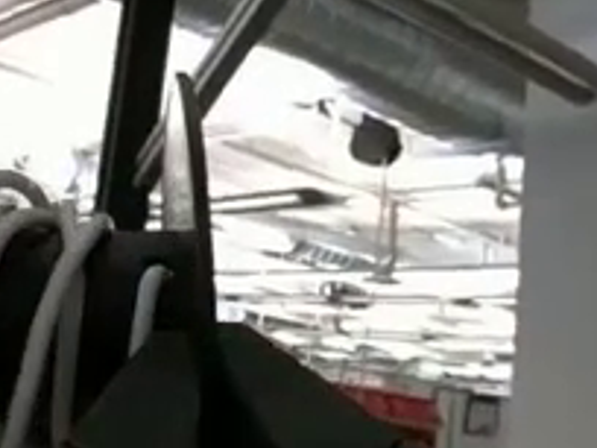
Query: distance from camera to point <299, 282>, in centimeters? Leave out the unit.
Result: 523.9
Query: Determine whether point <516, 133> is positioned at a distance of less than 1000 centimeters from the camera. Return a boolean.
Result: True
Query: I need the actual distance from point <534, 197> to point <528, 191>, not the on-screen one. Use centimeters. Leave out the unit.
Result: 3.6
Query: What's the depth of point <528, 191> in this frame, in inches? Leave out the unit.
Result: 156.3
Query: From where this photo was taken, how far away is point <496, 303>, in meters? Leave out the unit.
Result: 4.631
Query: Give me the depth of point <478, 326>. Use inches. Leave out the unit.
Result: 184.0
